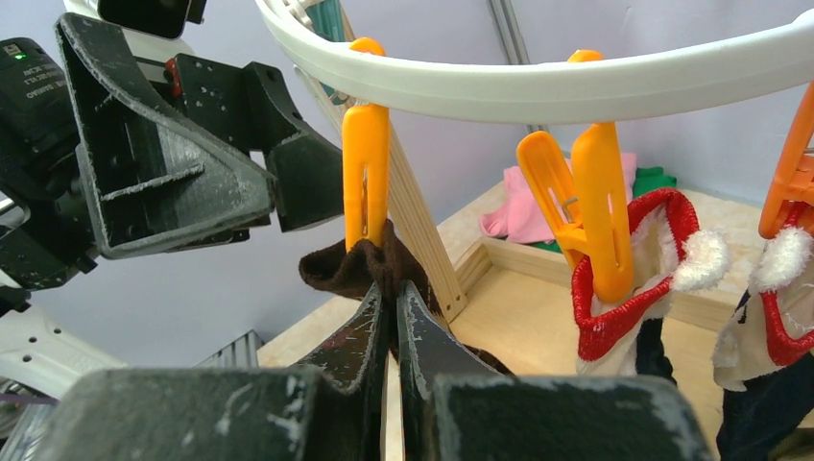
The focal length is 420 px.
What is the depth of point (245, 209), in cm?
14.1
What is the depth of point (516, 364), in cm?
50.2
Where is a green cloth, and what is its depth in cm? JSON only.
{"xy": [651, 178], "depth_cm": 63.7}
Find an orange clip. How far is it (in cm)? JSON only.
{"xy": [366, 122], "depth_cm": 13.0}
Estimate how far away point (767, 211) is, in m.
0.129
